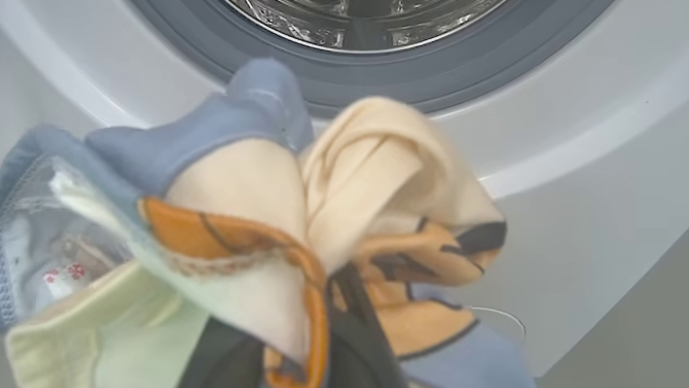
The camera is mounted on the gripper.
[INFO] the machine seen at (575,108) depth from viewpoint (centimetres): 33.3
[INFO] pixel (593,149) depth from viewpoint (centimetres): 34.0
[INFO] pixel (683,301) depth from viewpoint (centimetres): 68.1
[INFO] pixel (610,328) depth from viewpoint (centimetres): 62.6
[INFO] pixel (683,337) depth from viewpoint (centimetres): 63.9
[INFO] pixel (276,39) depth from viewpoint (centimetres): 36.4
